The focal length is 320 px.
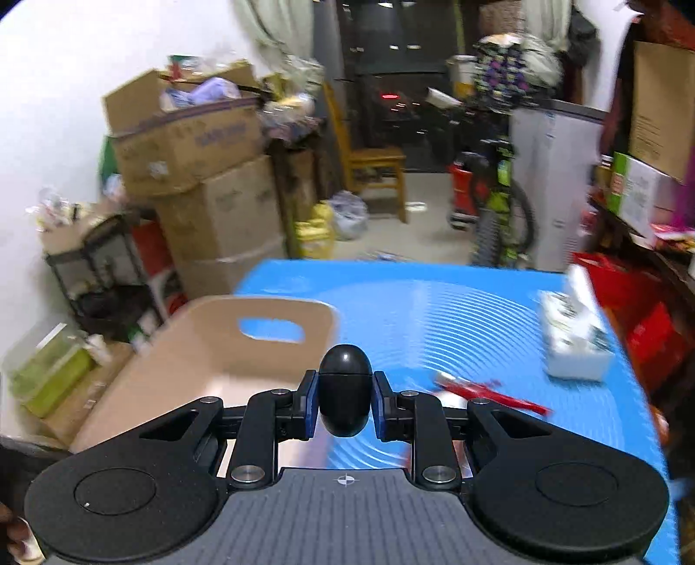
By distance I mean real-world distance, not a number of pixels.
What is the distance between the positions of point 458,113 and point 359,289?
959mm

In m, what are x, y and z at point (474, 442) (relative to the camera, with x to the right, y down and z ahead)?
(0.035, 0.037, 0.079)

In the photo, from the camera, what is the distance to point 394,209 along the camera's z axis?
223.3 cm

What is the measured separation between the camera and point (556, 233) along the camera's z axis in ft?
4.137

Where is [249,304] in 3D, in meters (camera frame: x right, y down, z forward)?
(-0.115, -0.002, 0.377)

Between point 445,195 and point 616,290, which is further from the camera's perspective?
point 445,195

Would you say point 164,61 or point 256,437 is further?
point 164,61

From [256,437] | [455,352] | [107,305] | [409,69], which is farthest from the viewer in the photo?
[409,69]

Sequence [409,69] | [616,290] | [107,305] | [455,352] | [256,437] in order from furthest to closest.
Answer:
[409,69] > [107,305] > [616,290] > [455,352] > [256,437]

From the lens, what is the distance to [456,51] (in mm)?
2140

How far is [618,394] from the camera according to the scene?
12.22 inches

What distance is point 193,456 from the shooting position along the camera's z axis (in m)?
0.061

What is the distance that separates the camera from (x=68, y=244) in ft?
2.339

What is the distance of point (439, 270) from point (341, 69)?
203.7cm

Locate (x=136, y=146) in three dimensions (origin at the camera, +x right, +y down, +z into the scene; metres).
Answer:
(-0.597, -0.457, 0.705)

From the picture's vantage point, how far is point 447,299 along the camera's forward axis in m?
0.533

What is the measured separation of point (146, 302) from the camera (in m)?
1.018

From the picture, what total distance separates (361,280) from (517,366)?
32.7cm

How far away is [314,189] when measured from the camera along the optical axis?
1.762 meters

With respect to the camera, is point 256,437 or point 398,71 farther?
point 398,71

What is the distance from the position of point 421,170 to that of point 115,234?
9.484 ft

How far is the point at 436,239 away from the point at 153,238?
4.776 ft

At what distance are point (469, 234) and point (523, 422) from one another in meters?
1.941
